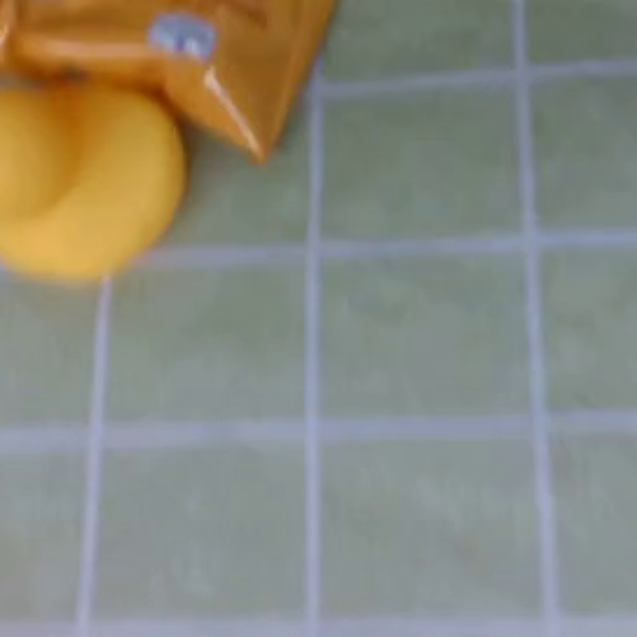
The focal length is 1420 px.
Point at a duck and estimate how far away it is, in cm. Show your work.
Position in the image: (64, 172)
Opposite edges: (43, 279), (67, 84)
Span in pixels = sqrt((67 - 43)^2 + (279 - 84)^2) = 196 px
True span ≈ 4.5 cm
Distance from the camera = focal length * true span / span in pixels = 1420 * 4.5 / 196 = 32.6 cm
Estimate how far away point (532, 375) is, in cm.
30.7
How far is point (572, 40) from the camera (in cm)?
33.6
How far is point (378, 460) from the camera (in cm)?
30.5
